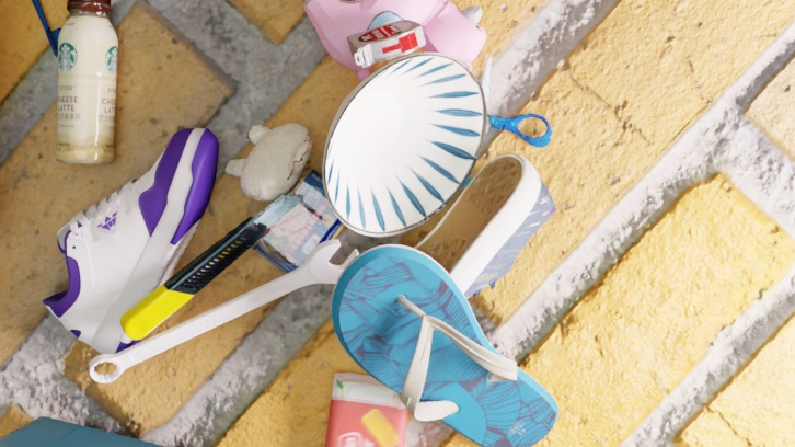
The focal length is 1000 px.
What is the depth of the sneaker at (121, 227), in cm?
94.9
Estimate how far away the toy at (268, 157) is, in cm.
93.6
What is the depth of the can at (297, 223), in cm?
95.2
